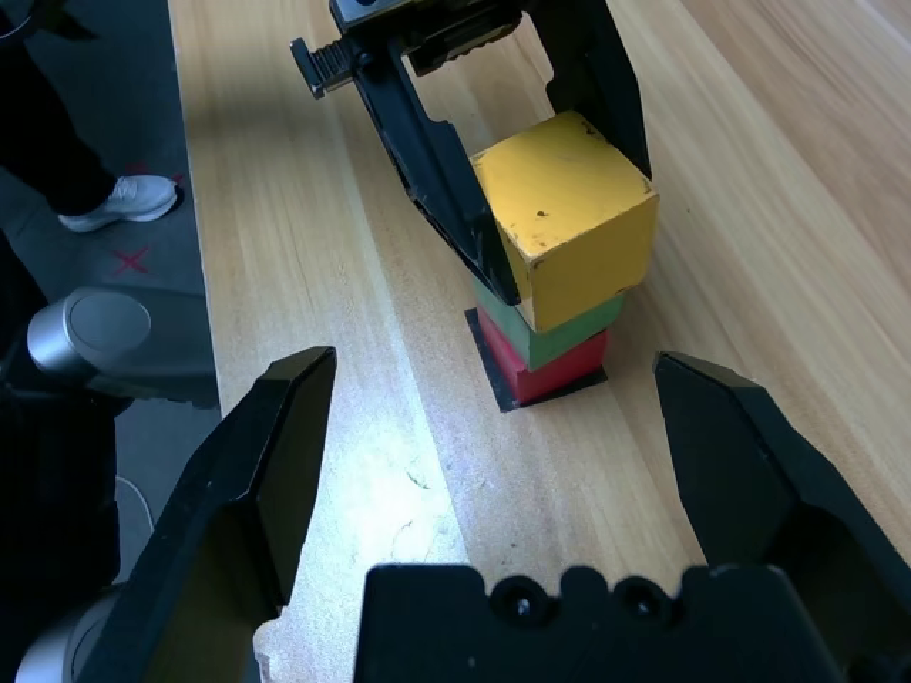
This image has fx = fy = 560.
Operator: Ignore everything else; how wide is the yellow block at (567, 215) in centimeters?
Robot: 4.3 cm
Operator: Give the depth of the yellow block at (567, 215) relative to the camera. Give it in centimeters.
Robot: 14.8 cm
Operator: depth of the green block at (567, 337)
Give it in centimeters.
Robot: 20.4 cm
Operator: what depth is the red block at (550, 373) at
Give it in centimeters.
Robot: 22.9 cm
